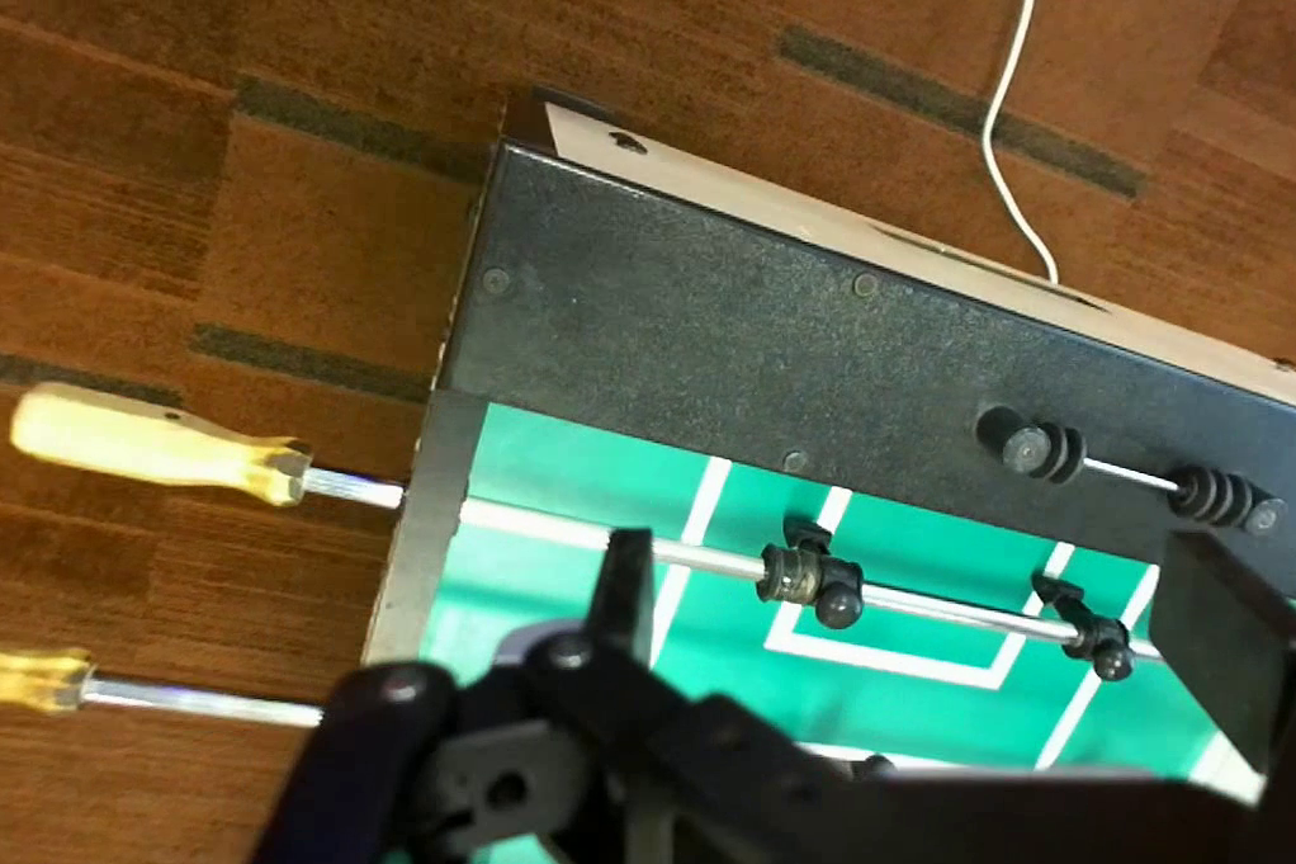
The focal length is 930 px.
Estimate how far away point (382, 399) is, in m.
1.46
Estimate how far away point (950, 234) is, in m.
1.50
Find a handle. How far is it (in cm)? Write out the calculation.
Position in the image: (86, 429)
Edges: (152, 480), (168, 409)
Size in pixels = √((168 - 152)² + (480 - 409)²) = 73 px
Actual size ≈ 3.6 cm
Depth = focal length · actual size / size in pixels = 930 · 3.6 / 73 = 45.9 cm
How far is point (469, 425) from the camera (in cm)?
46.3
